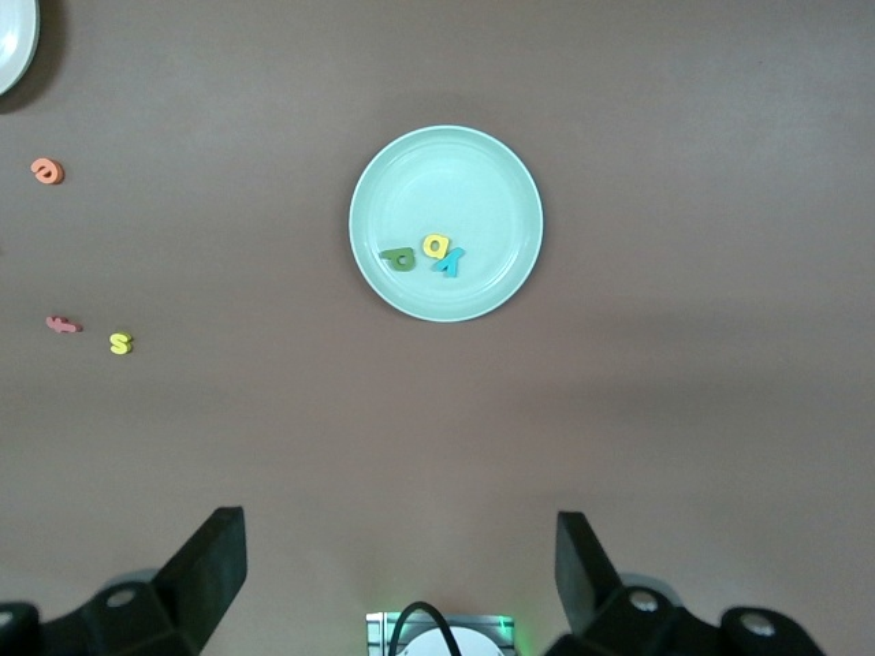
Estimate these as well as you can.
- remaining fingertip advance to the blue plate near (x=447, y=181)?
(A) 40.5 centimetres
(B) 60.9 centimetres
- A
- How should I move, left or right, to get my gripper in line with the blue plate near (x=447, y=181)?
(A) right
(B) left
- A
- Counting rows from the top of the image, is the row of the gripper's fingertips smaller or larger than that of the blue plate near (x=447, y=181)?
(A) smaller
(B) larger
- B
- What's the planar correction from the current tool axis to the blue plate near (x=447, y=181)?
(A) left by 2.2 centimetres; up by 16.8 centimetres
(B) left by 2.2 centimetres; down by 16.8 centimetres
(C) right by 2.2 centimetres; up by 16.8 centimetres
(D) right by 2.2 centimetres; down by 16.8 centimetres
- C
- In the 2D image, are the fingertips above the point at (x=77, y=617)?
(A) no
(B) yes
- B
